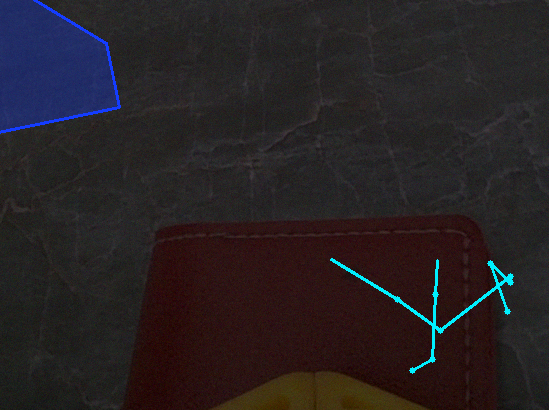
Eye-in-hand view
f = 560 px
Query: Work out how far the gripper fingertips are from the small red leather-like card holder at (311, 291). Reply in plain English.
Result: The gap from the gripper tips to the small red leather-like card holder at (311, 291) is around 22 mm.
